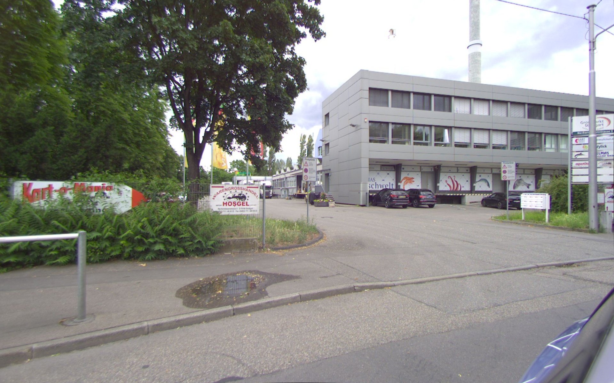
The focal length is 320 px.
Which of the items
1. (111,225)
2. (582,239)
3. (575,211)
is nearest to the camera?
(111,225)

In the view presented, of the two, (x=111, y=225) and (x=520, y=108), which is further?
(x=520, y=108)

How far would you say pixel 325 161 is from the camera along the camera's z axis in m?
39.7

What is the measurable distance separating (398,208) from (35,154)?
24.3 m

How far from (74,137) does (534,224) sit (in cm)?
1782

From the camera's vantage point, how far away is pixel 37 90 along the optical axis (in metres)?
7.47

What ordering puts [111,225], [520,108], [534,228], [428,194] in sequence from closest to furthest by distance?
[111,225] < [534,228] < [428,194] < [520,108]

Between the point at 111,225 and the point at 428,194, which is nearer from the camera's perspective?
the point at 111,225

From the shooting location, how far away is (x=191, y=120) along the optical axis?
30.1 feet

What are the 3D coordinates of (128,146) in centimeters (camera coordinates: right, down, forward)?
(-1606, -370, 2920)

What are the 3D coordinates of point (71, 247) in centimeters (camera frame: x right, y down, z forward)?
(-431, 107, 590)

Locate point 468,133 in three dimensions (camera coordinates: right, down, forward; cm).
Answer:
(1752, -554, 3351)

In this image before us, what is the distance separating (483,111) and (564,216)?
74.8 ft

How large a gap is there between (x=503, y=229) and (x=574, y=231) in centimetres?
263

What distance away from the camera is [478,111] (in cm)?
3381

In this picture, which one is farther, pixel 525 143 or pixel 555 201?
pixel 525 143

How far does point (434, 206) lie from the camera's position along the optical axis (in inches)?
1142

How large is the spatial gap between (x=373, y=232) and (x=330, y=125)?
88.5ft

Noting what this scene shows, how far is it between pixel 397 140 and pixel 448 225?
67.2ft

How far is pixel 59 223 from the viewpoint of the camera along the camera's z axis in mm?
6001

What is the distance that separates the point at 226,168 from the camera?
19243 millimetres

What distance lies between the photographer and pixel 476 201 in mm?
34644

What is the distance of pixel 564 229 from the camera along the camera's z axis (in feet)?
43.8
